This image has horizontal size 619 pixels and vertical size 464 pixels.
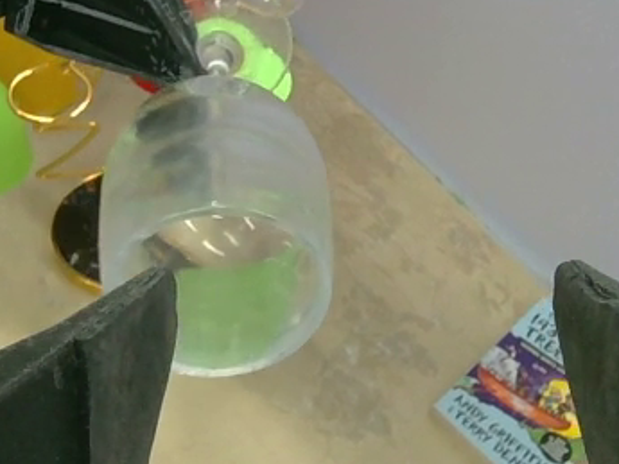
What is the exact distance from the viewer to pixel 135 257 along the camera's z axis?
8.25 inches

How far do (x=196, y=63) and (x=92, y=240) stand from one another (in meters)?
0.44

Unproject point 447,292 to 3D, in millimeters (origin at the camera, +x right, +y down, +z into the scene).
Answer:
(155, 68, 781)

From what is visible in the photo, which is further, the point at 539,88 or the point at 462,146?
the point at 462,146

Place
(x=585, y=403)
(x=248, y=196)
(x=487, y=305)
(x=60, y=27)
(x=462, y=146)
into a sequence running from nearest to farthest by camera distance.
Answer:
(x=585, y=403), (x=248, y=196), (x=60, y=27), (x=487, y=305), (x=462, y=146)

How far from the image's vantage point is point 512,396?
0.69m

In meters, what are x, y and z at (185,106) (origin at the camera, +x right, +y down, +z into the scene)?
(-0.041, -0.042, 0.237)

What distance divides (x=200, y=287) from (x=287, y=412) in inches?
18.89

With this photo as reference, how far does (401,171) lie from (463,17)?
0.685ft

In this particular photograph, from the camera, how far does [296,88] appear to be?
937mm

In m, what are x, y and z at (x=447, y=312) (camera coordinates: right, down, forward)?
(0.151, 0.088, 0.764)

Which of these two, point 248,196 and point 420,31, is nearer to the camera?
point 248,196

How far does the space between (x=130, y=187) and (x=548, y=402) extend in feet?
1.93

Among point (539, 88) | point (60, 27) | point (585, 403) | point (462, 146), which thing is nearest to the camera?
point (585, 403)

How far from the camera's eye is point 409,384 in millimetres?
708

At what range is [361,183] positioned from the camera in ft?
2.81

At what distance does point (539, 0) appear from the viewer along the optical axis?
67.5 centimetres

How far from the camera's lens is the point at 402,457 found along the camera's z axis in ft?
2.17

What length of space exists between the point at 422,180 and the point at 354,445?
0.35 metres

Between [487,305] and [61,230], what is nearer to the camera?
[61,230]

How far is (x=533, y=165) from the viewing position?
0.77 meters

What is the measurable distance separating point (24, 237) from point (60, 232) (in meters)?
0.04

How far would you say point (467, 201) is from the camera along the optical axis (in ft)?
2.85
